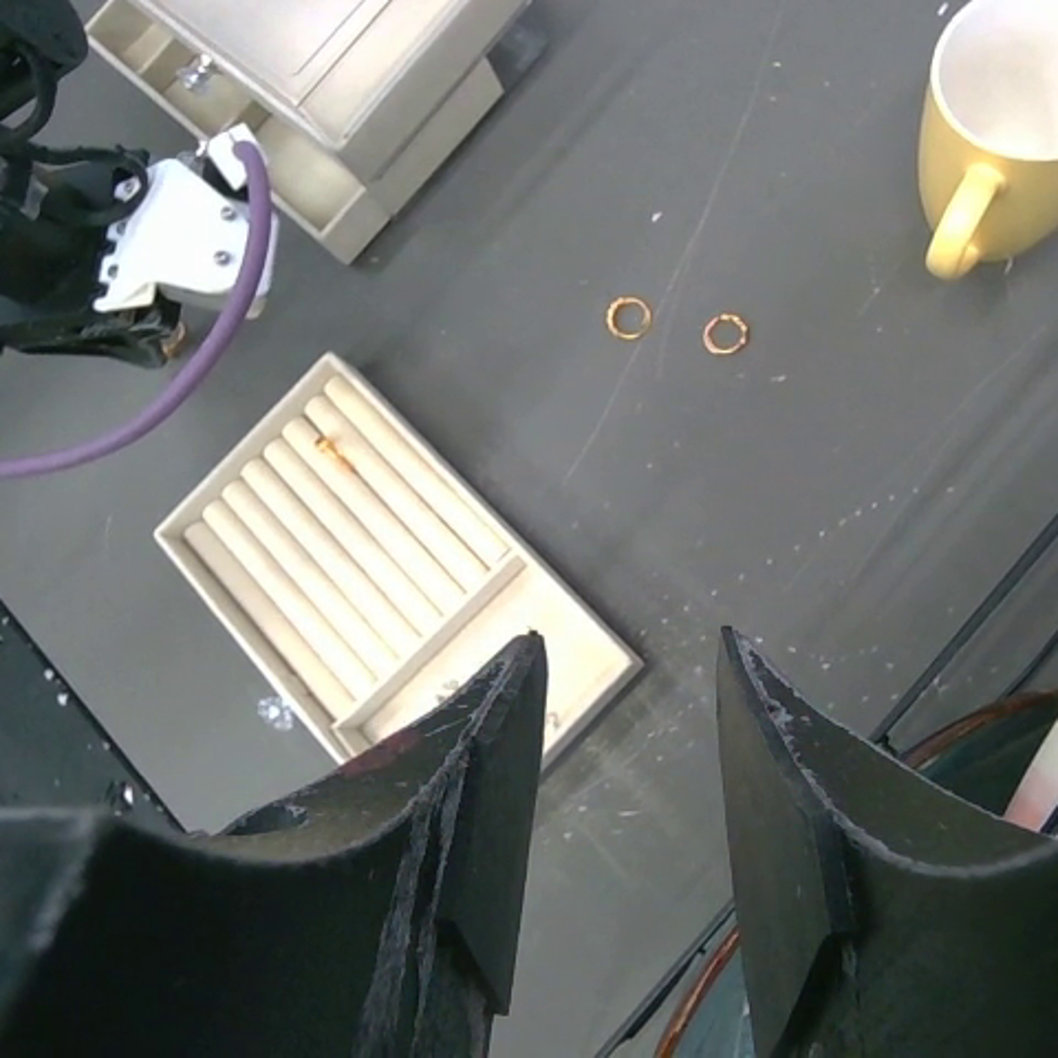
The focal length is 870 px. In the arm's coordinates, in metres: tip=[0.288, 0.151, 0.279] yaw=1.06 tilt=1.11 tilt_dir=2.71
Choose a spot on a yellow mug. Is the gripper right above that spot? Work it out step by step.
Yellow mug: at (1041, 82)
Spot straight below the gripper: (723, 707)
Offset right in the picture ≈ 0.148 m
Offset up in the picture ≈ 0.264 m
Picture right, in the arm's axes = (cos(yaw), sin(yaw)) = (cos(1.06), sin(1.06)) = (0.489, 0.872)
Picture up, in the arm's axes = (-sin(yaw), cos(yaw)) = (-0.872, 0.489)
Move = offset right × picture right + offset up × picture up = 0.148 × (0.489, 0.872) + 0.264 × (-0.872, 0.489) = (-0.158, 0.258) m
Goal = tip + move = (0.288, 0.151) + (-0.158, 0.258) = (0.130, 0.409) m
Length of the move = √((-0.158)² + 0.258²) = 0.303 m
Lined up (within 0.02 m)? 0.303 ≥ 0.02, so no
